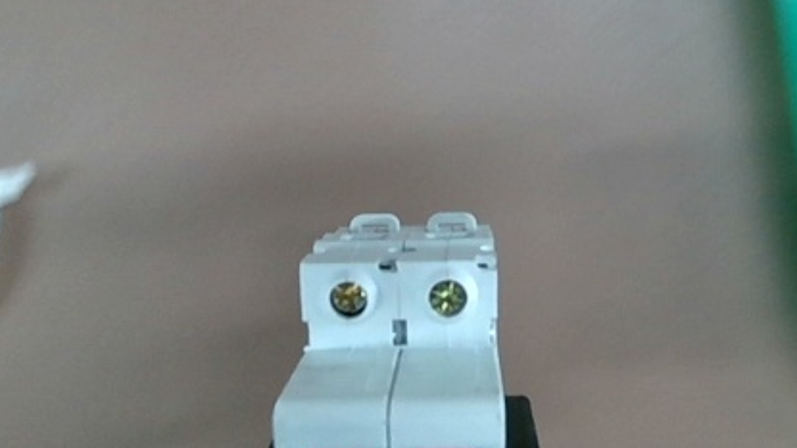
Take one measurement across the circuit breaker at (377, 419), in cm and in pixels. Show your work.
True size ≈ 3.7 cm
Opposite edges: (271, 419), (506, 419)
Apparent size = 506 − 271 = 235 px
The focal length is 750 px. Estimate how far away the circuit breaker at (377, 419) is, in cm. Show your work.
Distance from the camera = focal length × true size / apparent size = 750 × 3.7 / 235 = 11.8 cm
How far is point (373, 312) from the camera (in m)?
0.132
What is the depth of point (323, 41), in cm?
25.0
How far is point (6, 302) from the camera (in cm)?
26.5
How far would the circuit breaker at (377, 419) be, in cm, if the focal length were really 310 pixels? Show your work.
Distance from the camera = focal length × true size / apparent size = 310 × 3.7 / 235 = 4.9 cm
